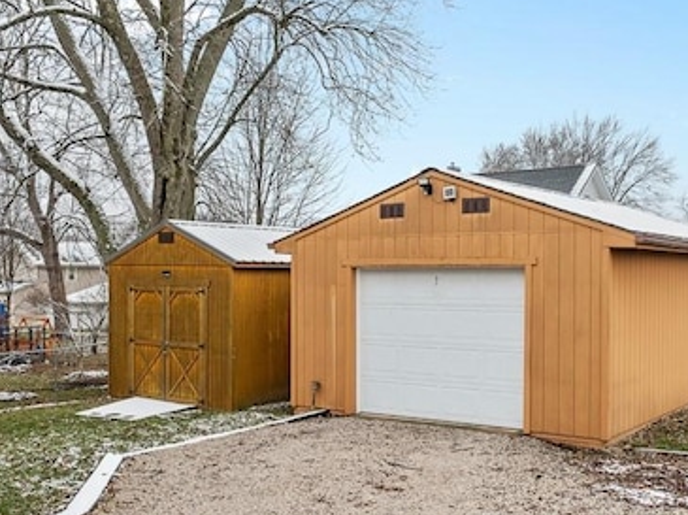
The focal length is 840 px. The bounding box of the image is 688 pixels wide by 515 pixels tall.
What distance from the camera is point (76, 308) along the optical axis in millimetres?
26024

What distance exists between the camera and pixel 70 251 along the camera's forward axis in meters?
41.6

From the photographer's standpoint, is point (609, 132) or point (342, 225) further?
point (609, 132)

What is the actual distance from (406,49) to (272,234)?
4362 mm

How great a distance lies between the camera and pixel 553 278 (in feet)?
30.1

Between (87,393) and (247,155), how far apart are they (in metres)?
15.7

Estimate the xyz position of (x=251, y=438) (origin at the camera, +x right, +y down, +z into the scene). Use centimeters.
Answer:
(-106, 208, 955)

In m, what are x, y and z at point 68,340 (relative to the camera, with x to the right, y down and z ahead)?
(-7.67, 2.34, 23.60)

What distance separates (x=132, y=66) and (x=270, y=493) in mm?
11064

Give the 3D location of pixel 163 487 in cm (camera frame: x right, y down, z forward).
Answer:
(-159, 203, 731)

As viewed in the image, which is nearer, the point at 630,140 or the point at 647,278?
the point at 647,278

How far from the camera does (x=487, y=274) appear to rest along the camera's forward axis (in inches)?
385

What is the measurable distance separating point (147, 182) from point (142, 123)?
2.93m

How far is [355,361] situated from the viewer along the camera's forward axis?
10.8m

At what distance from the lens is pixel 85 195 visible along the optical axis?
652 inches

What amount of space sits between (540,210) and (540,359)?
5.46ft

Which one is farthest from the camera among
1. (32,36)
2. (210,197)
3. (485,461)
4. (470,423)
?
(210,197)

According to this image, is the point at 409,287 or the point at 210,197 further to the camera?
the point at 210,197

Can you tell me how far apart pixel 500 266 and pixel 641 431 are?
106 inches

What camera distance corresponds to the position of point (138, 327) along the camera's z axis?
42.7 ft

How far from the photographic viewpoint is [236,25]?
1698cm

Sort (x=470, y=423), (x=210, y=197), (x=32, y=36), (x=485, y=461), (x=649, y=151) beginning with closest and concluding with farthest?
(x=485, y=461)
(x=470, y=423)
(x=32, y=36)
(x=210, y=197)
(x=649, y=151)

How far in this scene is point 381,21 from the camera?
612 inches
